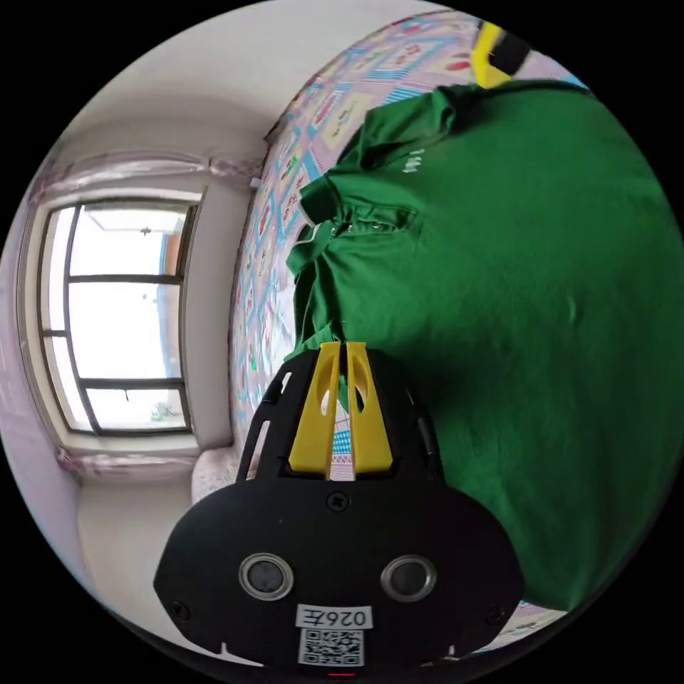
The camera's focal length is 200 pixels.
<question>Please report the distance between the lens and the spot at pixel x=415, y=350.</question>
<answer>approximately 192 mm</answer>
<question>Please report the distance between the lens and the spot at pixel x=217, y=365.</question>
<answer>approximately 1519 mm</answer>
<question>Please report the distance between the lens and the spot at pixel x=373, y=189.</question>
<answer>approximately 220 mm</answer>
